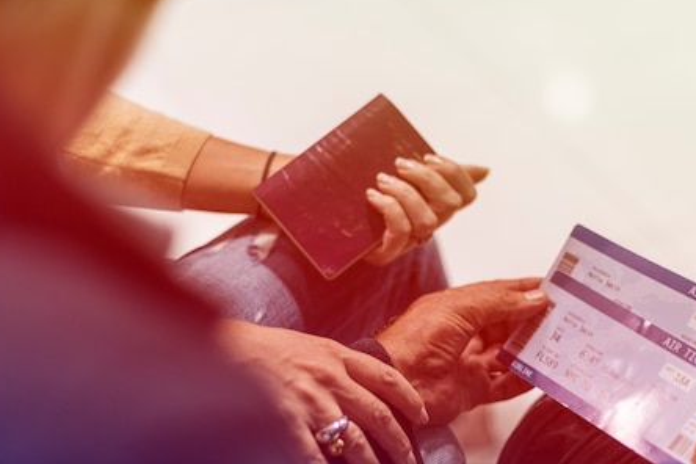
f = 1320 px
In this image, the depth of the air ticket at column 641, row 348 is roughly 0.913 m.
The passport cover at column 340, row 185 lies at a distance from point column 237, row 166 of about 0.102 m.
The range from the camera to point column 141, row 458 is 0.606 m.
